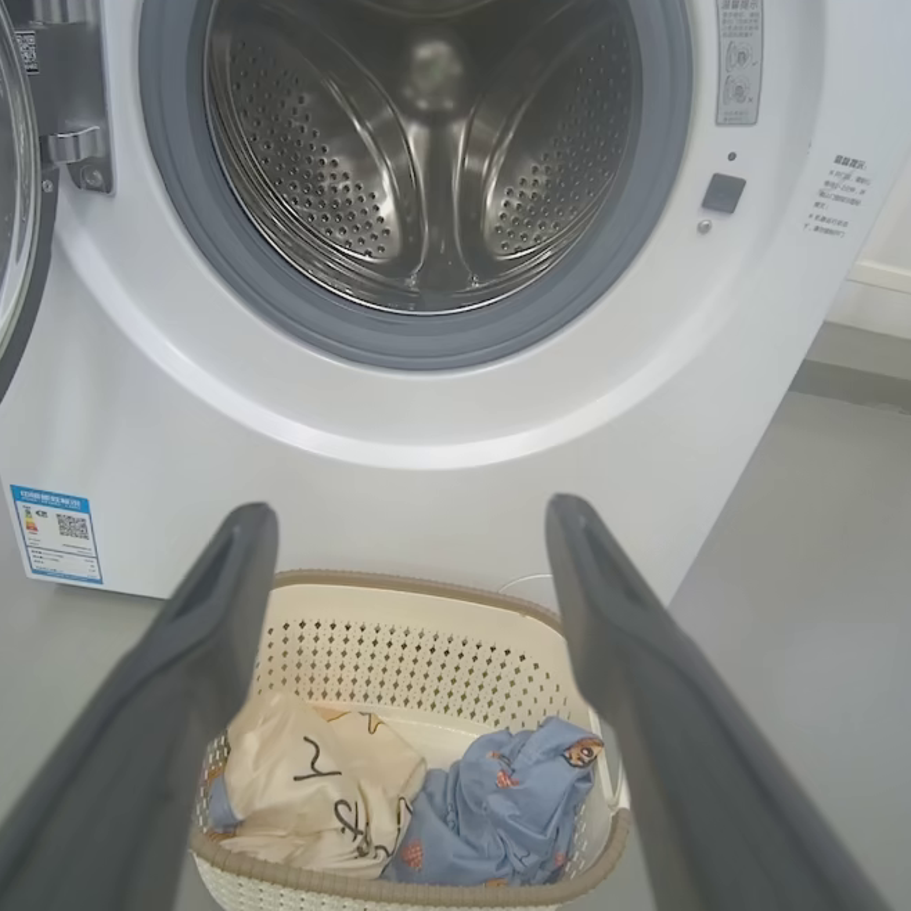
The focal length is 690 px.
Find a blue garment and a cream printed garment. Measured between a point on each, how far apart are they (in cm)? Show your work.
Blue garment: pixel (494, 809), depth: about 42.1 cm
Cream printed garment: pixel (323, 774), depth: about 44.5 cm
Offset across the image: about 11.0 cm
Depth offset = 44.5 - 42.1 = 2.4 cm
Total distance = sqrt(offset across the image^2 + depth offset^2) = sqrt(11.0^2 + 2.4^2) = 11.3 cm
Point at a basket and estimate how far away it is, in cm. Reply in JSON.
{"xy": [427, 652], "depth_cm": 55.0}
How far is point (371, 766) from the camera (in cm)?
48.9
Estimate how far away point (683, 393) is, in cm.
47.4
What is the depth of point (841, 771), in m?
0.595
